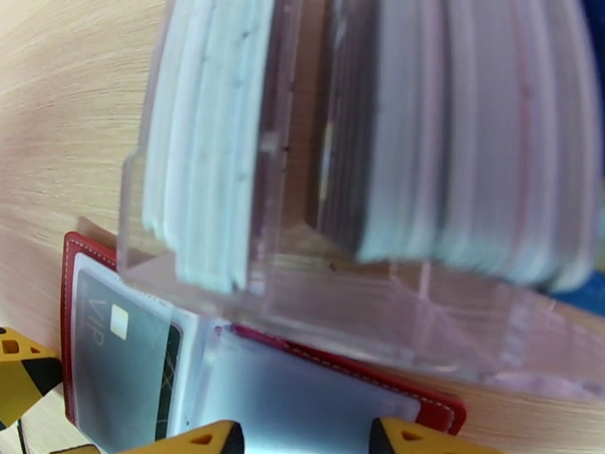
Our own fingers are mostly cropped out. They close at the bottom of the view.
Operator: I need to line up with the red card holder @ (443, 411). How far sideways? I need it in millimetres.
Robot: right 37 mm
